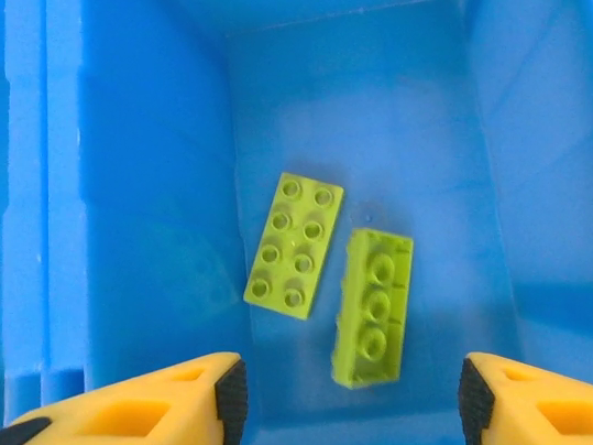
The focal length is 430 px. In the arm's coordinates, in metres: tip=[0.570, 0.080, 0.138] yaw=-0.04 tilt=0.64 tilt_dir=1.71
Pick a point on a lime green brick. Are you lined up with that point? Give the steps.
Lime green brick: pixel (377, 273)
Where the gripper would land, going straight down: (380, 332)
Offset right in the picture ≈ -0.001 m
Offset up in the picture ≈ 0.023 m
Picture right, in the arm's axes = (cos(yaw), sin(yaw)) = (cos(-0.04), sin(-0.04)) = (0.999, -0.040)
Picture up, in the arm's axes = (-sin(yaw), cos(yaw)) = (0.040, 0.999)
Move = offset right × picture right + offset up × picture up = -0.001 × (0.999, -0.040) + 0.023 × (0.040, 0.999) = (0.000, 0.023) m
Target = tip + move = (0.570, 0.080) + (0.000, 0.023) = (0.570, 0.103) m
Length of the move = √(0.000² + 0.023²) = 0.023 m
Lined up (within 0.02 m)? 0.023 ≥ 0.02, so no
